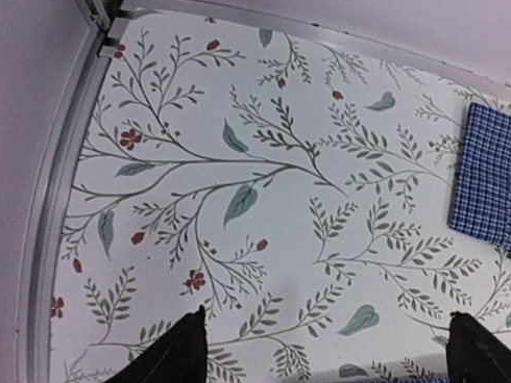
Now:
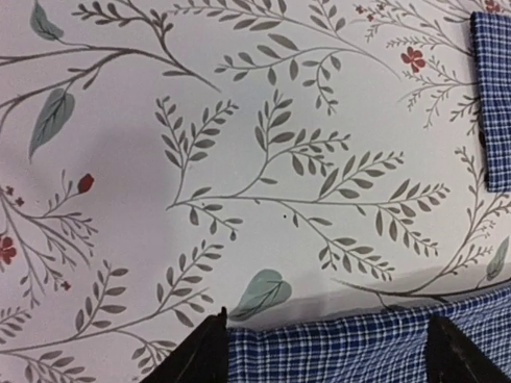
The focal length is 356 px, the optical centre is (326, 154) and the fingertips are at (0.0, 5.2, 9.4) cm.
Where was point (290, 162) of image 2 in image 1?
[385, 241]
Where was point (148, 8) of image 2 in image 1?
[304, 139]
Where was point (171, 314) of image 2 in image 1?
[305, 328]
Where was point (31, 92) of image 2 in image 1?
[226, 183]
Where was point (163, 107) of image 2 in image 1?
[314, 203]
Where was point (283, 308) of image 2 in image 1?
[373, 330]
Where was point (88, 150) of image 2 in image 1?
[265, 225]
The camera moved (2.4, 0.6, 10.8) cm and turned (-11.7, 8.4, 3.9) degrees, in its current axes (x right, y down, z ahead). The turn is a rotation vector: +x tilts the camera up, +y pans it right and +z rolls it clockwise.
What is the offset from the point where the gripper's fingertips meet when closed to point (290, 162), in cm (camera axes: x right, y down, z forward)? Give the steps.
Match in image 1: (385, 241)
Lens distortion: too large to triangulate
Depth by eye ≈ 15.6 cm
Right of the camera = (x - centre x) * depth / focal length = (290 - 326) * 15.6 / 356 = -1.6 cm
Down from the camera = (y - centre y) * depth / focal length = (162 - 154) * 15.6 / 356 = 0.4 cm
From the fingertips = (right, down, depth) - fingertips = (-1.6, 0.4, 15.6) - (0.0, 5.2, 9.4) = (-1.6, -4.8, 6.2) cm
Between the fingers? no
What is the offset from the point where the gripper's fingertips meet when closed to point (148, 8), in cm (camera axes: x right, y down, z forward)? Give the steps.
Match in image 1: (304, 139)
Lens distortion: too large to triangulate
Depth by eye ≈ 13.5 cm
Right of the camera ≈ -7.9 cm
Down from the camera ≈ -6.5 cm
From the fingertips = (right, down, depth) - fingertips = (-7.9, -6.5, 13.5) - (0.0, 5.2, 9.4) = (-7.9, -11.7, 4.1) cm
Between the fingers? no
